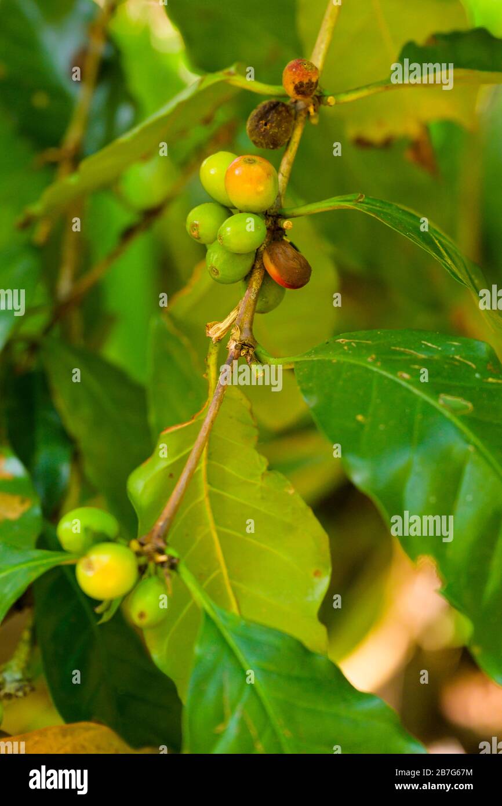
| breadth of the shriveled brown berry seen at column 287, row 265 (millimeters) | 9 |
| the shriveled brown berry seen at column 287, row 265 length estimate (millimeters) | 14 |
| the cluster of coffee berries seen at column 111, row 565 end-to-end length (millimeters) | 36 |
